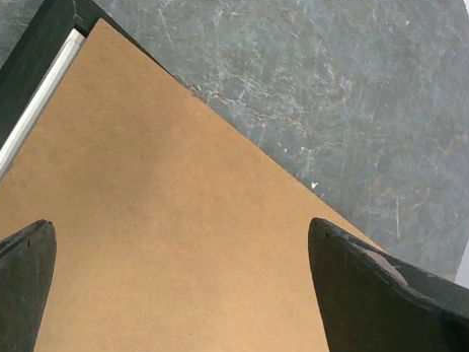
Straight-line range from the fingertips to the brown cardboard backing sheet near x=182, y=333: 187 millimetres.
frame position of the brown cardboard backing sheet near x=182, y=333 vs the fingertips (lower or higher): Lower.
